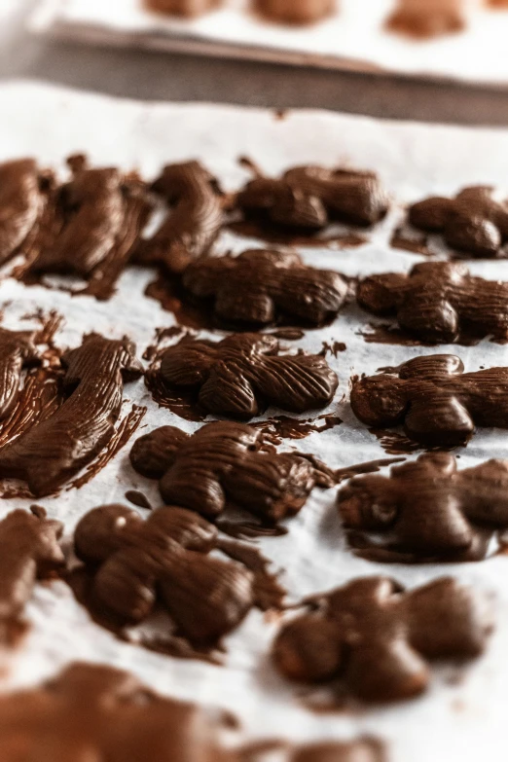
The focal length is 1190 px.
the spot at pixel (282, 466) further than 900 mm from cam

no

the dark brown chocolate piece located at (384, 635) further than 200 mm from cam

yes

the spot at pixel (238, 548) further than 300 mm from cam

yes

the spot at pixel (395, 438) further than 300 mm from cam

yes

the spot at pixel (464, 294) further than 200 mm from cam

yes

